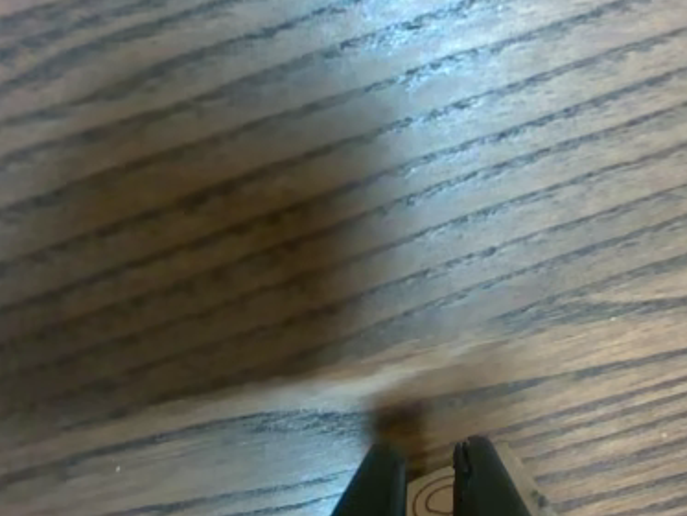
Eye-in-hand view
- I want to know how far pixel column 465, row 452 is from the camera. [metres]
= 0.085
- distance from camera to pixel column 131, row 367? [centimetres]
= 11.2
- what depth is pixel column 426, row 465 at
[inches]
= 4.7
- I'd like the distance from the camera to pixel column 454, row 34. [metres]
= 0.103
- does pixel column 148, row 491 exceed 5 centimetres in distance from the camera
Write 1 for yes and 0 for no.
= 1
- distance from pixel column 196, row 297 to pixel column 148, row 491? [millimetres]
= 38
